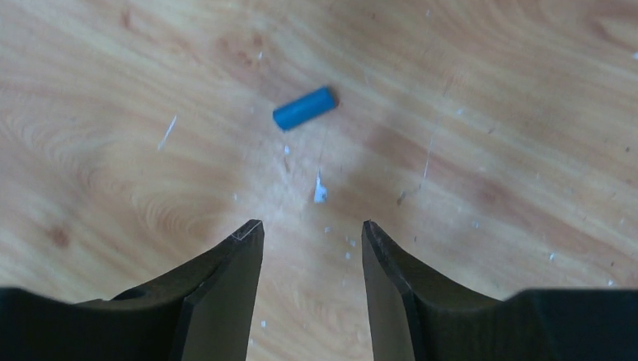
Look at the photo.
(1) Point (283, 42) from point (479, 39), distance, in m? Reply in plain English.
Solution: Point (283, 42) and point (479, 39) are 0.096 meters apart.
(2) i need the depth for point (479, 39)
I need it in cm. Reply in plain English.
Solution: The camera is separated from point (479, 39) by 16.5 centimeters.
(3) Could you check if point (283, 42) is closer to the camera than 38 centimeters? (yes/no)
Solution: Yes.
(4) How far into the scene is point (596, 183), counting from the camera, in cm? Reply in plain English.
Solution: The distance from the camera to point (596, 183) is 16.2 centimeters.
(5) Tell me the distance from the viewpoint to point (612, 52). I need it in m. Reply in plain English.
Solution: From the viewpoint of this photo, point (612, 52) is 0.155 meters away.
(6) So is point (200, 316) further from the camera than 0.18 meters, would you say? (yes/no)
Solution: No.
